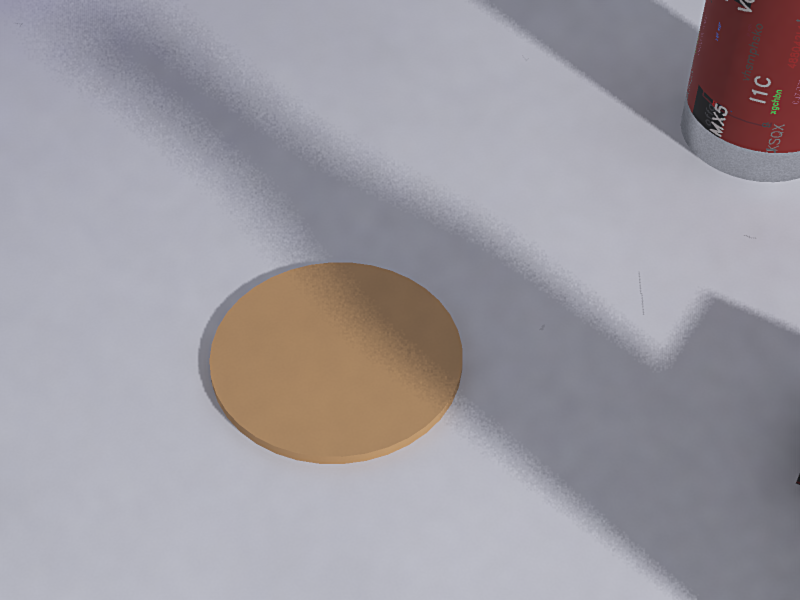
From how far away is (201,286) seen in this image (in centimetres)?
47.0

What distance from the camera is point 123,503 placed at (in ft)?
1.338

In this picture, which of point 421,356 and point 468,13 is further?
point 468,13

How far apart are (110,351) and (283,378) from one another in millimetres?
62

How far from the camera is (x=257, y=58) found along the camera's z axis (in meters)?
0.559

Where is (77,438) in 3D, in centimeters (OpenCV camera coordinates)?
(-10.4, 4.5, 42.4)

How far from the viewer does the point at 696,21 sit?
0.578 meters

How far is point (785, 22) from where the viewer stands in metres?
0.454

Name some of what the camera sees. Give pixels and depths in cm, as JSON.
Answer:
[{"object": "coaster", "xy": [336, 363], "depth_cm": 44.1}]

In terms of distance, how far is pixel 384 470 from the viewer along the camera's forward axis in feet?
1.366

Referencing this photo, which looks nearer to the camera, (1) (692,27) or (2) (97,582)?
(2) (97,582)

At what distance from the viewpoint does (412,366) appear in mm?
440

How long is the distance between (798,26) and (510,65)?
0.449 ft

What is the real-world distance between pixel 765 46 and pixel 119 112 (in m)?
0.254

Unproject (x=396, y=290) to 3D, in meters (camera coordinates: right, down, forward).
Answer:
(-0.001, -0.003, 0.463)

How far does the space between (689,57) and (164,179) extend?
229mm

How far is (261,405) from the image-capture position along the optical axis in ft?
1.406

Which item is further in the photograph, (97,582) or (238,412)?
(238,412)
